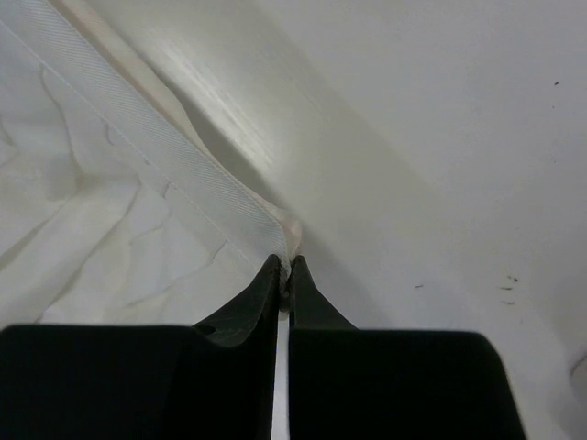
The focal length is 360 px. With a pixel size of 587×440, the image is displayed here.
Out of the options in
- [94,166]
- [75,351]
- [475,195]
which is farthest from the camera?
[475,195]

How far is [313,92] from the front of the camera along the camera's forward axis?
0.309 metres

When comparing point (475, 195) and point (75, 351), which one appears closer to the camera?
point (75, 351)

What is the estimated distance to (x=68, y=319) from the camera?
1.001ft

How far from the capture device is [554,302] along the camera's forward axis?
0.327m

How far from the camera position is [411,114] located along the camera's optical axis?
312 millimetres

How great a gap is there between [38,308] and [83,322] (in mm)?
38

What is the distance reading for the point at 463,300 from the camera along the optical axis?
1.066 ft

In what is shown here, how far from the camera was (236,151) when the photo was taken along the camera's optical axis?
1.018 ft

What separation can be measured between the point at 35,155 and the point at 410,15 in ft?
1.094

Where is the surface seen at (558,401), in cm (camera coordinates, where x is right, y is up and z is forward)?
(24.0, -17.2, 33.3)

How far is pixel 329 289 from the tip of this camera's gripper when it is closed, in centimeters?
18.0

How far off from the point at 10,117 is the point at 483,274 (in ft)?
1.372

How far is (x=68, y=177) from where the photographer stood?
0.959ft

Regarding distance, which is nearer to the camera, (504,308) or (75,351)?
(75,351)

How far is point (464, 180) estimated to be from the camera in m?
0.317

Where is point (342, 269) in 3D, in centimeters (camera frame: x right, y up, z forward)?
(3.6, -4.6, 32.0)

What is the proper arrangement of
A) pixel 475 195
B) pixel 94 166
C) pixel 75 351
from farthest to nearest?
pixel 475 195
pixel 94 166
pixel 75 351

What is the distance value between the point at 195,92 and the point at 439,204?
0.234 metres

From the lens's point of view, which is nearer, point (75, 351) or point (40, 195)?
point (75, 351)

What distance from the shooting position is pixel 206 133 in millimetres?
308

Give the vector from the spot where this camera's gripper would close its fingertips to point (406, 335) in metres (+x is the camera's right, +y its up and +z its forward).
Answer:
(0.016, 0.008, -0.115)

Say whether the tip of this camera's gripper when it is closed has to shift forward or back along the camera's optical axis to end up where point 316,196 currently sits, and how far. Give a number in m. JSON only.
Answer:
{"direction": "forward", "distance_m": 0.166}

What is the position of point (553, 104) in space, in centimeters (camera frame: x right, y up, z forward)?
(22.3, 10.0, 31.5)

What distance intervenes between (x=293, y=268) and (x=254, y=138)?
0.205 m

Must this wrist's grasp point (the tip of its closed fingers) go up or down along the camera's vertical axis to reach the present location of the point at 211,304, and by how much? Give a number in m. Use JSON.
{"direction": "down", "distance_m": 0.055}

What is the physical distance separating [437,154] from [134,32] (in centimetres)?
28.1
